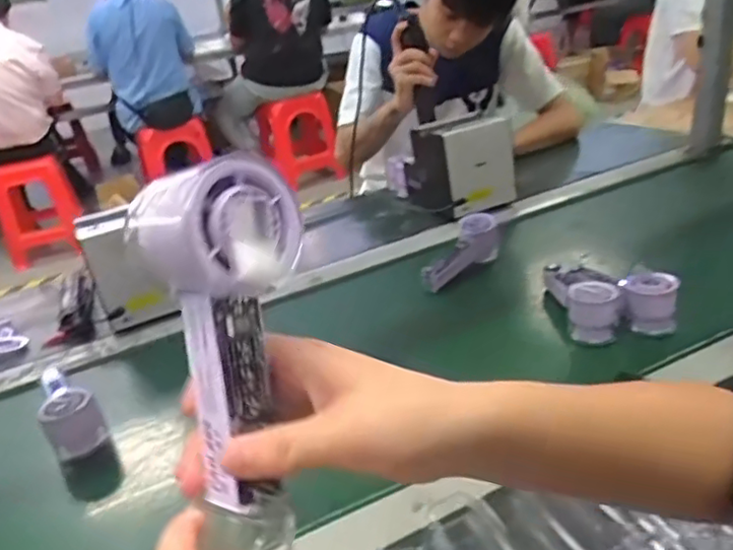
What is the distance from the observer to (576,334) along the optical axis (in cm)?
76.4

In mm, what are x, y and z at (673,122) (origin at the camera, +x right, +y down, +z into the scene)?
(683, -340, 1435)

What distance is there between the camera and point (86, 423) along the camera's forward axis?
70.8 cm

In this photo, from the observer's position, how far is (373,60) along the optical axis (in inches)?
53.64

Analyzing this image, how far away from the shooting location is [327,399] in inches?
11.04

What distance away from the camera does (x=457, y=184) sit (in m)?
1.071

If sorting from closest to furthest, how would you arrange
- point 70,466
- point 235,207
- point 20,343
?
point 235,207 < point 70,466 < point 20,343

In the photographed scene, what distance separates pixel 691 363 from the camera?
713 mm

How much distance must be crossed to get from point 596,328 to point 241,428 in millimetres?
566

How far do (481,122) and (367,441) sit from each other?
89.7 cm

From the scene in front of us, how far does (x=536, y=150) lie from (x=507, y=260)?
52.2 centimetres

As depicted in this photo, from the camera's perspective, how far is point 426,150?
3.610ft

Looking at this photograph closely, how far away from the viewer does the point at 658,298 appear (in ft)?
2.415

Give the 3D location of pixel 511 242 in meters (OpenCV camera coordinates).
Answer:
(0.224, -0.051, 1.000)

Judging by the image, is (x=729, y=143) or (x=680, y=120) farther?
(x=680, y=120)

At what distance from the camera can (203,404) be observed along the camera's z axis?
0.281m

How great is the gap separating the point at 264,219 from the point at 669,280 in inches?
24.25

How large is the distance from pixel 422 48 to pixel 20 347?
0.823 metres

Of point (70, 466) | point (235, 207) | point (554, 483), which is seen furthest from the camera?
point (70, 466)

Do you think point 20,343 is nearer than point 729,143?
Yes

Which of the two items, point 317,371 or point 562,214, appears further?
point 562,214

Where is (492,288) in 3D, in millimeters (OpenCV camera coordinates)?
(186, 20, 947)

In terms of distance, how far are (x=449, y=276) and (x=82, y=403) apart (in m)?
0.503
